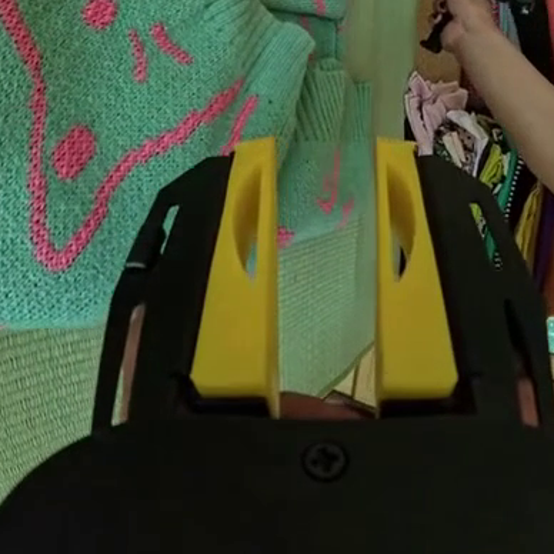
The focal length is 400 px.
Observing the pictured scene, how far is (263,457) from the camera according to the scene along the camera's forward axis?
0.058 metres

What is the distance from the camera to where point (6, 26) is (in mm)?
113

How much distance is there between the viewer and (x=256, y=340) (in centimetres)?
7.7

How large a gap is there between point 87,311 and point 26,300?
3.5 centimetres

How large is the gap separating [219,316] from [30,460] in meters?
0.228

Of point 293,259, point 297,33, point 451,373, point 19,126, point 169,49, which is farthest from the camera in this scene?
point 293,259

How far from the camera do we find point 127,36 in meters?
0.165

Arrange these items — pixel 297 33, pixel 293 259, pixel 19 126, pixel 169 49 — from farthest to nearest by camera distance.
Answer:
pixel 293 259 > pixel 297 33 > pixel 169 49 > pixel 19 126

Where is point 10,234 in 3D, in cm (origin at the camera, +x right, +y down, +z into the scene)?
(-11.1, -1.1, 15.0)

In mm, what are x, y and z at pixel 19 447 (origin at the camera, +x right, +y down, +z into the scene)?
(-153, 111, 213)

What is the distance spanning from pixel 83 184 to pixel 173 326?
0.126m

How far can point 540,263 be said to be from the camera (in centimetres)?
66.0

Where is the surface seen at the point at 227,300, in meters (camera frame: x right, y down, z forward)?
(-0.010, 0.005, 0.082)

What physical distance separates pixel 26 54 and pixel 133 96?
0.060m

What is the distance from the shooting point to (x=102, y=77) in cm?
16.3

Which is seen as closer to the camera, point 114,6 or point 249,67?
point 114,6

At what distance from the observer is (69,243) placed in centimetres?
17.5

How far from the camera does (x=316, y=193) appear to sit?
0.331 meters

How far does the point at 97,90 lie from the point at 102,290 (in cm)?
9.6

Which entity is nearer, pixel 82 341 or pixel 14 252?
pixel 14 252

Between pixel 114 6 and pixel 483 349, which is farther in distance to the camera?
pixel 114 6

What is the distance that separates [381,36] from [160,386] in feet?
1.911

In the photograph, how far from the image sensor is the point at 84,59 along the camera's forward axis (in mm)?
152
